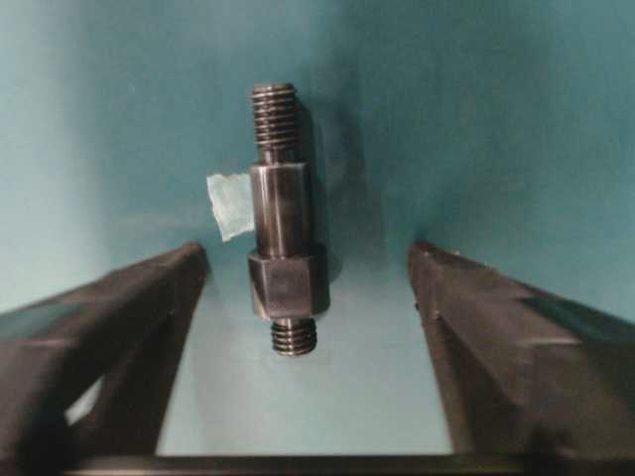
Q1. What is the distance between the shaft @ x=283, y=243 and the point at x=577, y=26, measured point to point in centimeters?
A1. Roughly 8.2 cm.

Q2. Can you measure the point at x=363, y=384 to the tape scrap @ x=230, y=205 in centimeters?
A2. Roughly 6.0 cm.

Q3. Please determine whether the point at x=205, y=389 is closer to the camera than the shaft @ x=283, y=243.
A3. No.

